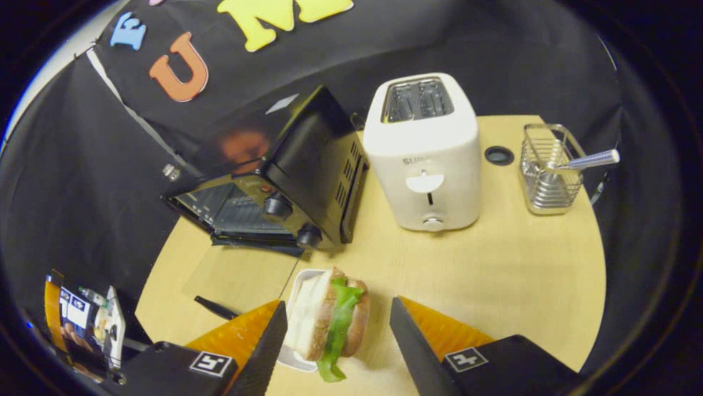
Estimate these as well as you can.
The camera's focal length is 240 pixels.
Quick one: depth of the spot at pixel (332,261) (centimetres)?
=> 32.6 cm.
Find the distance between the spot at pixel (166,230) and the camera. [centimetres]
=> 102.4 cm.
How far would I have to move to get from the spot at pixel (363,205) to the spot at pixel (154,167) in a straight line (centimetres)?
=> 100.4 cm.
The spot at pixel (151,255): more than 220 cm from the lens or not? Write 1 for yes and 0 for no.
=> 0
